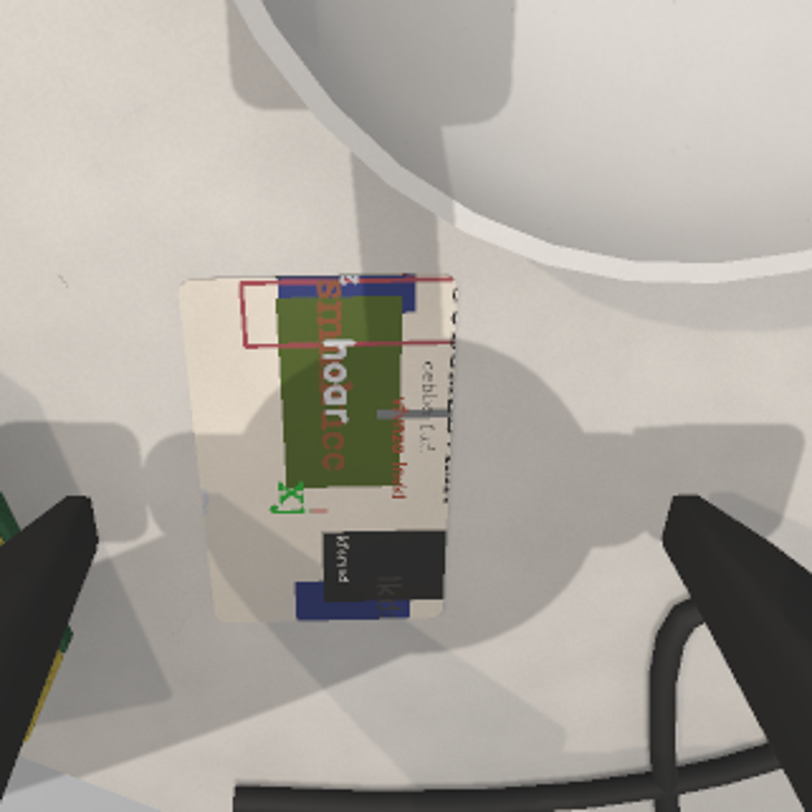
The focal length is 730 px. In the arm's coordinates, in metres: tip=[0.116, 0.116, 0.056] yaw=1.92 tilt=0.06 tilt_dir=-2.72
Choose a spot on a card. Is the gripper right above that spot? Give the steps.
Card: pixel (322, 441)
Spot straight below the gripper: (377, 453)
Offset right in the image ~ -0.012 m
Offset up in the image ~ 0.003 m
Image right, in the arm's axes = (cos(yaw), sin(yaw)) = (cos(1.92), sin(1.92)) = (-0.342, 0.940)
Image up, in the arm's axes = (-sin(yaw), cos(yaw)) = (-0.940, -0.342)
Move = offset right * image right + offset up * image up = -0.012 * (-0.342, 0.940) + 0.003 * (-0.940, -0.342) = (0.001, -0.012) m
Goal = tip + move = (0.116, 0.116) + (0.001, -0.012) = (0.117, 0.104) m
Length of the move = sqrt(0.001**2 + (-0.012)**2) = 0.012 m
Lined up (within 0.02 m)? 0.012 < 0.02, so yes
